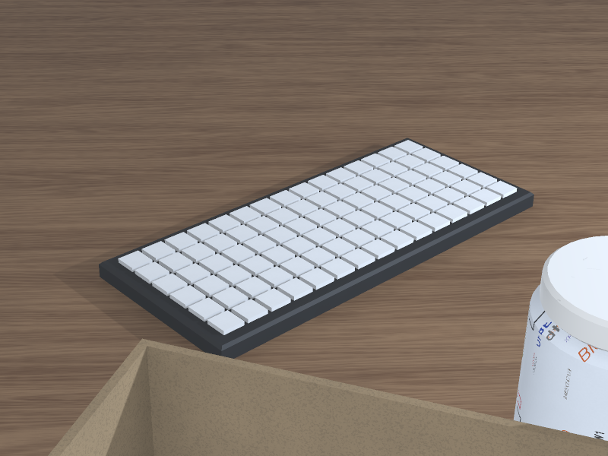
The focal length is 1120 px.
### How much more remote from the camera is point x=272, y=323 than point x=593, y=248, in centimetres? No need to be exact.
17

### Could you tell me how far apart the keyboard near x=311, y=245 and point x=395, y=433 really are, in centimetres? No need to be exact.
31

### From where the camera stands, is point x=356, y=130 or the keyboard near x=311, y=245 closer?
keyboard near x=311, y=245

